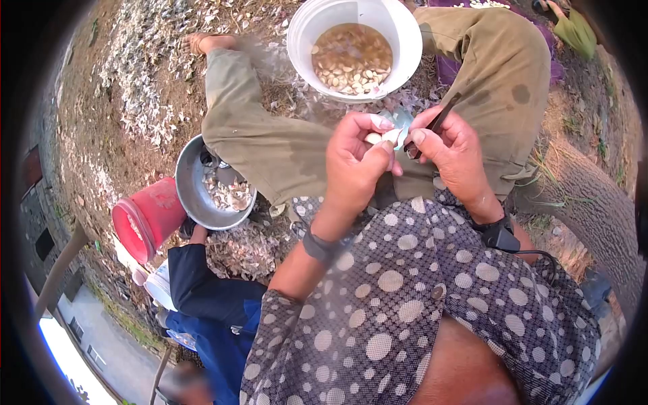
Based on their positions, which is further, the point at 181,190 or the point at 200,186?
the point at 200,186

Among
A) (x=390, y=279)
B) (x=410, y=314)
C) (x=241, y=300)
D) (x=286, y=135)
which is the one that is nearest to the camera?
(x=410, y=314)

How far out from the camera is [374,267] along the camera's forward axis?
0.231 m

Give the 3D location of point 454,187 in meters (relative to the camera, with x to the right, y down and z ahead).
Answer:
(0.138, -0.024, 0.213)

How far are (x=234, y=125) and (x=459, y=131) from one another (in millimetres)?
402

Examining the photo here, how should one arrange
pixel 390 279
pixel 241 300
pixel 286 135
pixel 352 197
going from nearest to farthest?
pixel 390 279 < pixel 352 197 < pixel 286 135 < pixel 241 300

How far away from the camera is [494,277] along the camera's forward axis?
0.158m

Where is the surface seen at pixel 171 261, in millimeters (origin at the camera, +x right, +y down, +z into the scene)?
(-661, 213, 627)

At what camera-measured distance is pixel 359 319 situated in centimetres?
17.6

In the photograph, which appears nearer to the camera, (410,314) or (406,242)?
(410,314)

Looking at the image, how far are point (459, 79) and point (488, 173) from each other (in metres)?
0.185

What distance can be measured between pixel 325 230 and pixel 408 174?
0.168m

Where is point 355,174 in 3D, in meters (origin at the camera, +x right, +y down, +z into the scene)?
(0.021, -0.037, 0.221)

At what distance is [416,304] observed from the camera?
167 millimetres

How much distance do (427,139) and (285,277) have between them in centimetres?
28.6

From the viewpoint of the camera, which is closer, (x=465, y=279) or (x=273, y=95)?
(x=465, y=279)

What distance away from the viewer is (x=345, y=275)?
0.244 m

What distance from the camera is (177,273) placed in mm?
603

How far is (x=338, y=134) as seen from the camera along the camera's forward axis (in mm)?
230

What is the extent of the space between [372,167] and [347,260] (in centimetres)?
12.4

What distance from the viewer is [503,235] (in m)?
0.201

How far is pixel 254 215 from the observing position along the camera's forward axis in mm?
898

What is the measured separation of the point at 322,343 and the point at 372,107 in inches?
25.40
